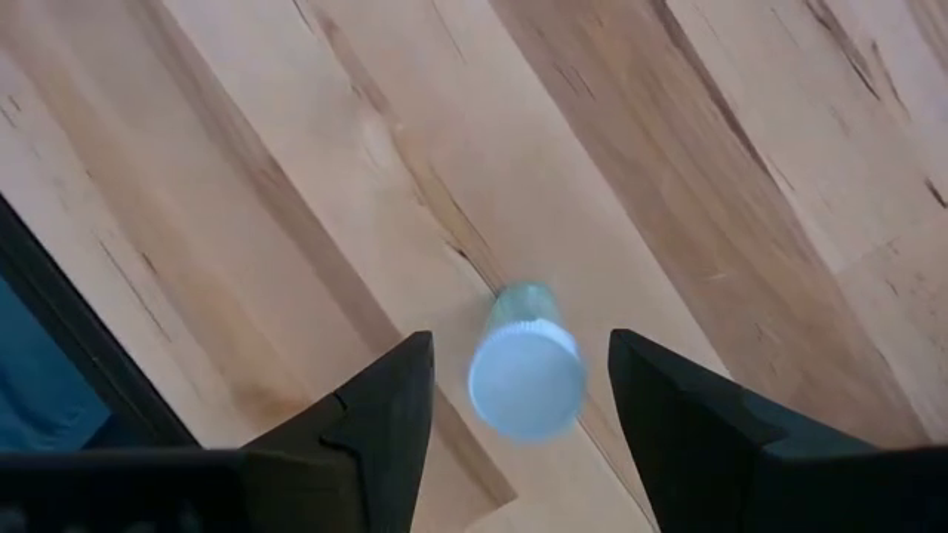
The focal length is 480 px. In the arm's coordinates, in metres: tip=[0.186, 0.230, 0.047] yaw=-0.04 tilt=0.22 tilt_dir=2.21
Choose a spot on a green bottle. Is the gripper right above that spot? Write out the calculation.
Green bottle: pixel (528, 369)
Going straight down, the gripper lands at: (530, 348)
Error right in the picture ≈ 0.000 m
Error up in the picture ≈ -0.002 m
Picture right, in the arm's axes = (cos(yaw), sin(yaw)) = (cos(-0.04), sin(-0.04)) = (0.999, -0.040)
Picture up, in the arm's axes = (-sin(yaw), cos(yaw)) = (0.040, 0.999)
Move = error right * picture right + error up * picture up = 0.000 * (0.999, -0.040) + (-0.002) * (0.040, 0.999) = (0.000, -0.002) m
Target = tip + move = (0.186, 0.230) + (0.000, -0.002) = (0.186, 0.228) m
Length of the move = sqrt(0.000^2 + (-0.002)^2) = 0.002 m
Lined up (within 0.02 m)? 0.002 < 0.02, so yes
